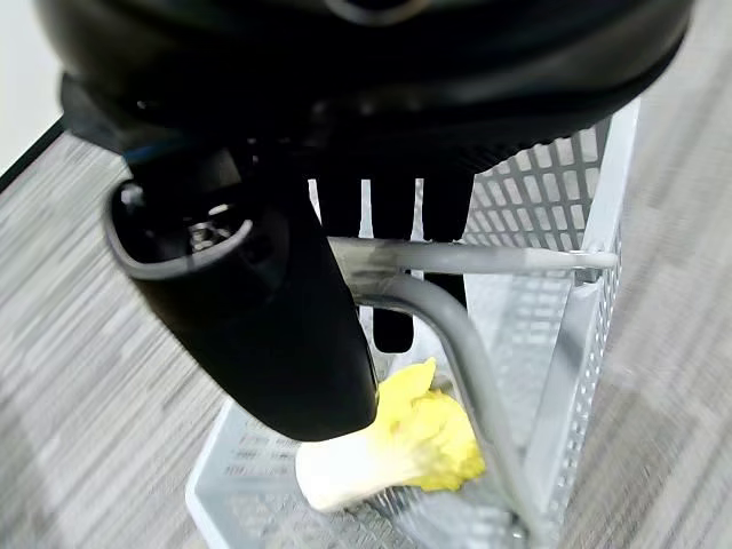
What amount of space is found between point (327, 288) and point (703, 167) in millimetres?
847

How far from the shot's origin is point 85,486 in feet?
2.614

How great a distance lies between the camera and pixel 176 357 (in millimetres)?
868

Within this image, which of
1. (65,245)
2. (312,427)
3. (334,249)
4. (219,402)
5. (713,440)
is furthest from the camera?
(65,245)

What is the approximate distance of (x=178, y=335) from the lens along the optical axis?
6.3 cm

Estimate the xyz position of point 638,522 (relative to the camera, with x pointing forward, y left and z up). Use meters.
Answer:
(0.442, -0.357, -0.308)

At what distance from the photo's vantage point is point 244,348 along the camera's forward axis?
6.4 cm

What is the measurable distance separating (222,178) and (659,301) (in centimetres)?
68.9

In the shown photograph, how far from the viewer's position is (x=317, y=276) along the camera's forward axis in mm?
66

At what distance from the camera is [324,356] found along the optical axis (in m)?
0.072

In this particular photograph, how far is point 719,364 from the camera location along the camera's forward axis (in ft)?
1.576

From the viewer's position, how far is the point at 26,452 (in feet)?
2.967

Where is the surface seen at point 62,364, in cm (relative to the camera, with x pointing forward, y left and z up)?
(100.6, 88.5, -23.0)

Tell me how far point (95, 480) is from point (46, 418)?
0.977ft

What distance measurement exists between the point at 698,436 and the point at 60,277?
1.713 metres

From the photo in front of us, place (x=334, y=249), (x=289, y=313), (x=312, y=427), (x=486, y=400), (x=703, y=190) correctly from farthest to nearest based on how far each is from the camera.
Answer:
(x=703, y=190)
(x=486, y=400)
(x=334, y=249)
(x=312, y=427)
(x=289, y=313)

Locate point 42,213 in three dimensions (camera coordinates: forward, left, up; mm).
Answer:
(1488, 1396, 314)

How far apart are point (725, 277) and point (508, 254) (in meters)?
0.638

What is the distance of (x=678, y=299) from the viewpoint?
53.4cm

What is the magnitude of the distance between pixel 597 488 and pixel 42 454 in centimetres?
123.6

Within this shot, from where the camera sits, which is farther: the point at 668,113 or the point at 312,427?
the point at 668,113

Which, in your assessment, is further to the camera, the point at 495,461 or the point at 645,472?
the point at 645,472

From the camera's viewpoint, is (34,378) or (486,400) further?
(34,378)
